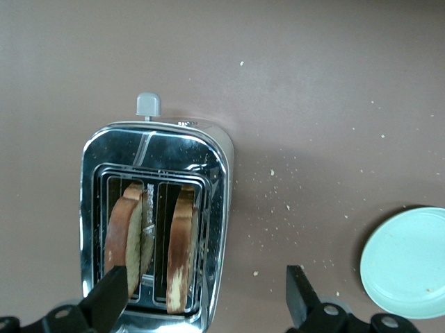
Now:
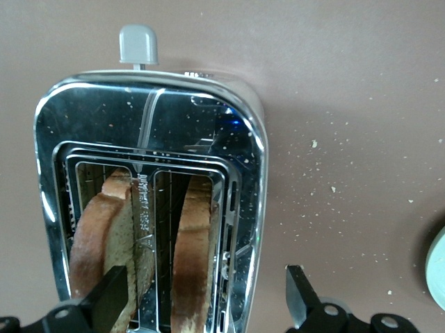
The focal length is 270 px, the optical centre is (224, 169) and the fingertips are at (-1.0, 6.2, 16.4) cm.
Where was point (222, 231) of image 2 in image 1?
[200, 223]
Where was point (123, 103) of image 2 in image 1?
[142, 140]
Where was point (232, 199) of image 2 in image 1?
[207, 201]
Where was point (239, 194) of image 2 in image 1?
[211, 198]
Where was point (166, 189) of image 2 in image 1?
[164, 197]
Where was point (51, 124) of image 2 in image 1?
[95, 152]
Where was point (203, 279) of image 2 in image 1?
[187, 244]
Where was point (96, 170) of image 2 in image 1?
[116, 184]
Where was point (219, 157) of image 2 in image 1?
[198, 174]
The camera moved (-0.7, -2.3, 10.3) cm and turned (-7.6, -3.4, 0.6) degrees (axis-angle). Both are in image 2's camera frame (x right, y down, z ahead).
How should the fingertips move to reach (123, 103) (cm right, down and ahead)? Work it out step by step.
In image 1: (142, 140)
Lens distortion: small
Corrected for the turn = (142, 140) rotated by (7.6, 3.4, -0.6) degrees = (157, 105)
Parallax in x = 157 − 123 = 34 px
Pixels from centre = 157 − 224 = -67 px
Depth = (focal length × move right − pixels from centre × move ahead) ÷ parallax = (270 × (-0.7) − (-67) × 10.3) ÷ 34 = (-189 − (-690.1)) ÷ 34 = 501.1 ÷ 34 = 14.7 cm
Right of the camera = (x − centre x) × depth ÷ focal length = (123 − 224) × 14.7 ÷ 270 = -5.5 cm
Down from the camera = (y − centre y) × depth ÷ focal length = (103 − 169) × 14.7 ÷ 270 = -3.6 cm
Offset = (right, down, depth) − fingertips = (-5.5, -3.6, 14.7) − (-1.0, 6.2, 16.4) = (-4.5, -9.8, -1.7) cm
Between the fingers? no
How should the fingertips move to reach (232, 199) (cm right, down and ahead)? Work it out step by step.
In image 1: (207, 201)
Lens distortion: small
Corrected for the turn = (207, 201) rotated by (7.6, 3.4, -0.6) degrees = (223, 165)
Parallax in y = 165 − 199 = -34 px
Pixels from centre = 165 − 169 = -4 px
Depth = (focal length × move down − pixels from centre × move ahead) ÷ parallax = (270 × (-2.3) − (-4) × 10.3) ÷ (-34) = (-621 − (-41.2)) ÷ (-34) = -579.8 ÷ (-34) = 17.1 cm
Right of the camera = (x − centre x) × depth ÷ focal length = (232 − 224) × 17.1 ÷ 270 = 0.5 cm
Down from the camera = (y − centre y) × depth ÷ focal length = (199 − 169) × 17.1 ÷ 270 = 1.9 cm
Offset = (right, down, depth) − fingertips = (0.5, 1.9, 17.1) − (-1.0, 6.2, 16.4) = (1.5, -4.3, 0.7) cm
Between the fingers? no
